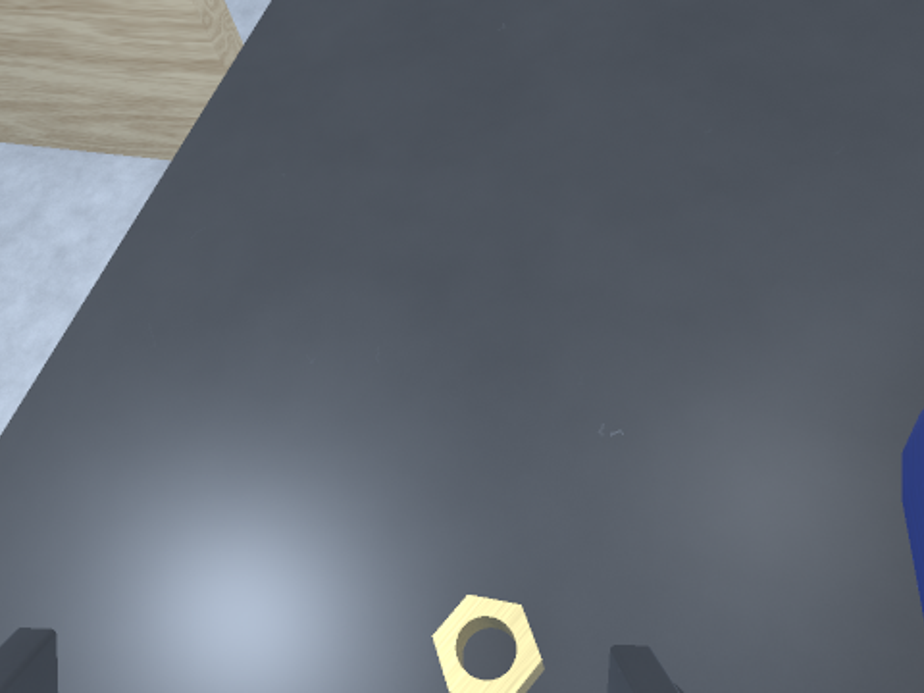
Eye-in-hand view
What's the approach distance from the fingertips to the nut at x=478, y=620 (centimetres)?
6.2
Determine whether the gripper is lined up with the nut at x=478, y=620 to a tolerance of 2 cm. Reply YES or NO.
NO.
